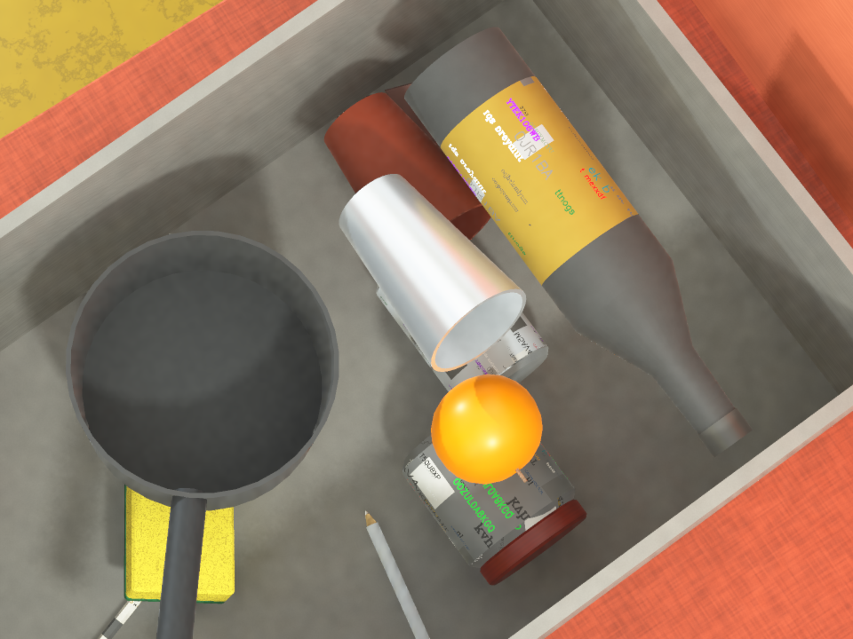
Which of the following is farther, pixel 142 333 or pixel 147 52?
pixel 147 52

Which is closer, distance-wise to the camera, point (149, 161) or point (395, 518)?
point (149, 161)

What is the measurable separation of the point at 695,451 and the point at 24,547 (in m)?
0.475

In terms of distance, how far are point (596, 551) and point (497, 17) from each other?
397 mm

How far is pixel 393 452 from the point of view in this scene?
1.506 meters

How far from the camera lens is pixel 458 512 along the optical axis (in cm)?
142.1

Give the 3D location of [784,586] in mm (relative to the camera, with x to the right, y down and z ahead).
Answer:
(249, 186, 1488)

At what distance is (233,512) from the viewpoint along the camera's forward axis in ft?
4.809

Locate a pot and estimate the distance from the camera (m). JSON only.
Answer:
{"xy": [201, 383], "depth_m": 1.424}

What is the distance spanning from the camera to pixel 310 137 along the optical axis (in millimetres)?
1551

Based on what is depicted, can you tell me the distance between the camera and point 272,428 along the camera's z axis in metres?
1.423

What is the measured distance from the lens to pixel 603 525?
1.495 m

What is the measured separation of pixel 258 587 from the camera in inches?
58.62

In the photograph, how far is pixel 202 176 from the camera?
1.470 metres

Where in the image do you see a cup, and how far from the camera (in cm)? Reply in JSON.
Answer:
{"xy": [430, 272], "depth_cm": 131.6}

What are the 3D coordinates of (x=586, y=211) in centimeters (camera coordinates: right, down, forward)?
(9.9, -6.7, 132.1)

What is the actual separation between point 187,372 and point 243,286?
6.9cm

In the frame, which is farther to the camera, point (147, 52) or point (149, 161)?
point (147, 52)

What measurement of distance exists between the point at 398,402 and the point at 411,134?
0.205 m
